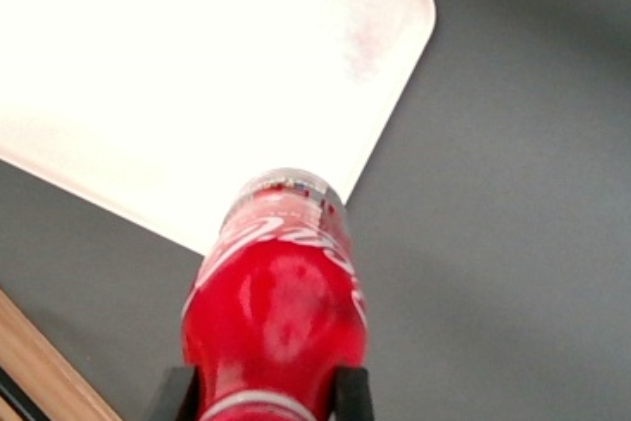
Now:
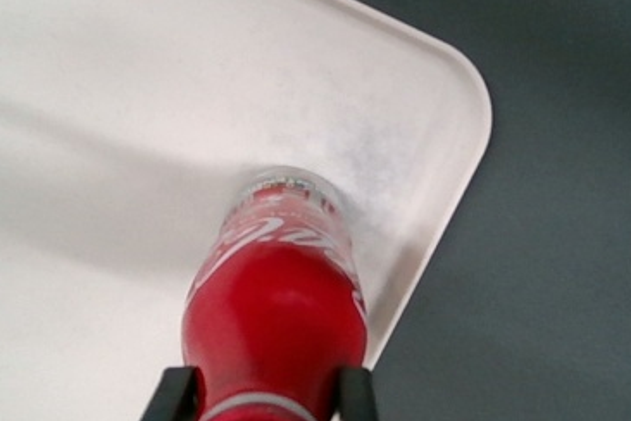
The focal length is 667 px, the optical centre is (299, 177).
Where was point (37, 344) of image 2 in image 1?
[171, 146]
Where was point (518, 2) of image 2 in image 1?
out of view
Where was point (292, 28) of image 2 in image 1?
out of view
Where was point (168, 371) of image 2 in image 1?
on the gripper
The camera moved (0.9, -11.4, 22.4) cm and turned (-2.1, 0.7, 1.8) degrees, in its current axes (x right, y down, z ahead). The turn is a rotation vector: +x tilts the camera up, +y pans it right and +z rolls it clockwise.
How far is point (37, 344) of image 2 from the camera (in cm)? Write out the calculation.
Same point in image 1: (171, 146)
Lens distortion: small
With the camera's turn undone = (171, 146) rotated by (2.1, -0.7, -1.8) degrees = (161, 126)
Disparity in y = 126 - 344 = -218 px
Pixels from centre = 126 - 177 = -51 px
Depth = (focal length · move down - pixels from centre · move ahead) / disparity = (667 · (-11.4) - (-51) · 22.4) / (-218) = (-7603.8 - (-1142.4)) / (-218) = -6461.4 / (-218) = 29.6 cm
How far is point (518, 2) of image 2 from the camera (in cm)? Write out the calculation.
Same point in image 1: out of view, so can't triangulate
Depth by eye ≈ 27.0 cm
